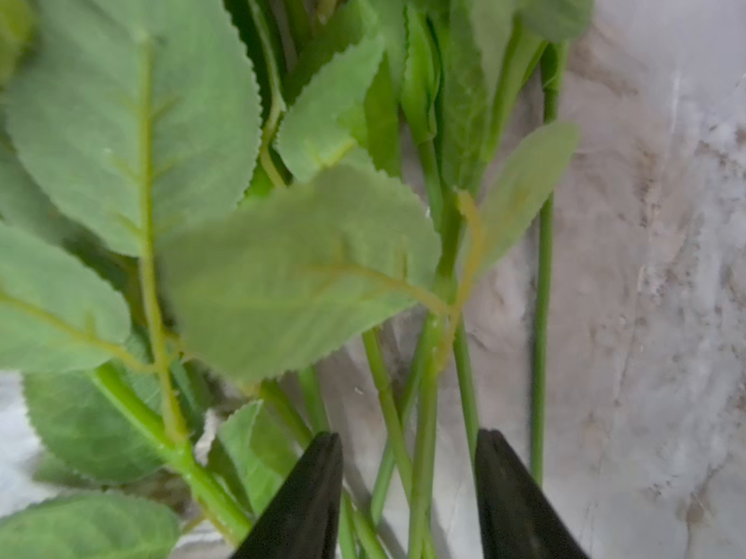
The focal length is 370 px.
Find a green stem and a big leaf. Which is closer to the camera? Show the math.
Green stem: pixel (178, 453), depth: about 9.5 cm
Big leaf: pixel (134, 107), depth: about 6.9 cm
Compare the depths: 6.9 < 9.5
Answer: big leaf
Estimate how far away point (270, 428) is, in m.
0.108
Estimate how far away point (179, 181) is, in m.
0.078
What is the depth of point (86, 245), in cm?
7.9
